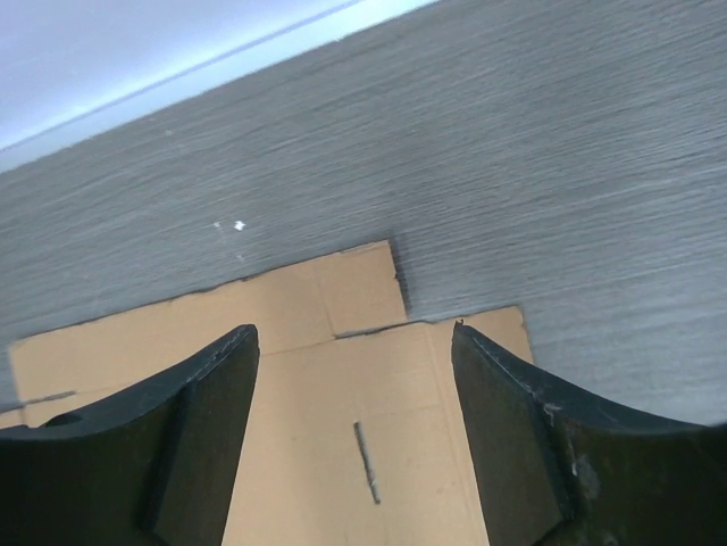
[request] Depth of the surface at (642, 270) from the viewer?
[reply] 261 mm
[request] What's the z-distance of the surface at (625, 461) from the camera?
[reply] 52 mm
[request] Using depth, how far is the surface at (642, 270) from the surface at (533, 400)?
[reply] 226 mm
[request] Are the camera and the surface at (533, 400) separated by more than 160 mm? Write 1 for yes and 0 for no.
[reply] 0
[request] Depth-wise, the surface at (59, 204) or the surface at (645, 150): which comes first?
[reply] The surface at (645, 150)
[request] What's the z-distance of the surface at (577, 107) from the camera?
[reply] 266 mm
